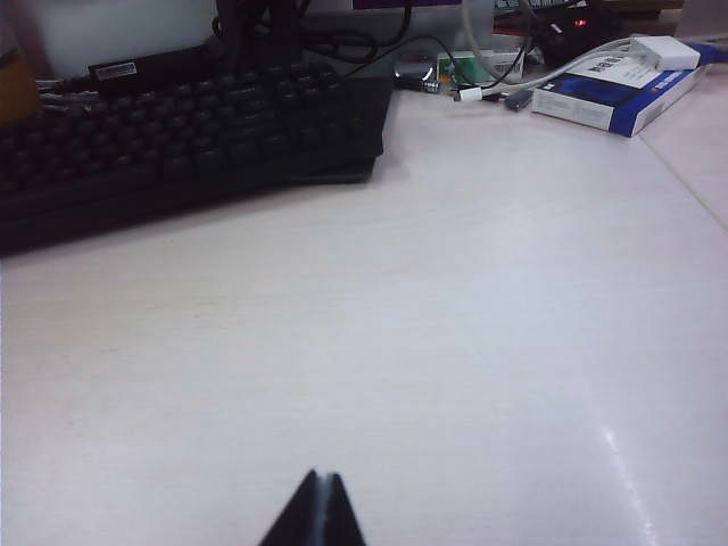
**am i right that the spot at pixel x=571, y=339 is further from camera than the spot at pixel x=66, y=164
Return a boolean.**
false

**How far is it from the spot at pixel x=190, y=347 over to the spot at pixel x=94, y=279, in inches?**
4.1

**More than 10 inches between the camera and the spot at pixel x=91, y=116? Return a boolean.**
true

